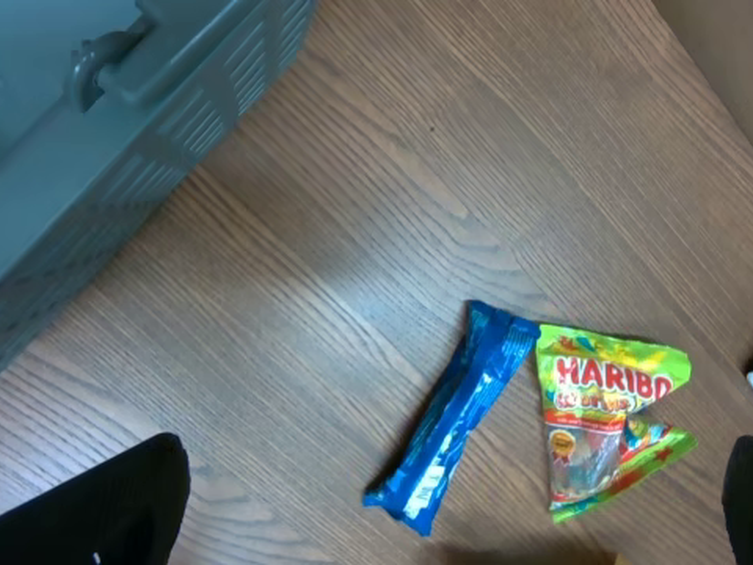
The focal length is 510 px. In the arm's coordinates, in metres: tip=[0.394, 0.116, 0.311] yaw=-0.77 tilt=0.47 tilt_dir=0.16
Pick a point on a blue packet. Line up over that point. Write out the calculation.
Blue packet: pixel (501, 336)
Going straight down, the gripper lands at: (327, 294)
Offset right in the picture ≈ 0.125 m
Offset up in the picture ≈ -0.030 m
Picture right, in the arm's axes = (cos(yaw), sin(yaw)) = (cos(-0.77), sin(-0.77)) = (0.718, -0.696)
Picture up, in the arm's axes = (-sin(yaw), cos(yaw)) = (0.696, 0.718)
Move = offset right * picture right + offset up * picture up = 0.125 * (0.718, -0.696) + (-0.030) * (0.696, 0.718) = (0.069, -0.109) m
Goal = tip + move = (0.394, 0.116) + (0.069, -0.109) = (0.463, 0.007) m
Distance to move = sqrt(0.069^2 + (-0.109)^2) = 0.129 m
Lined up already (within 0.02 m)? 0.129 >= 0.02, so no
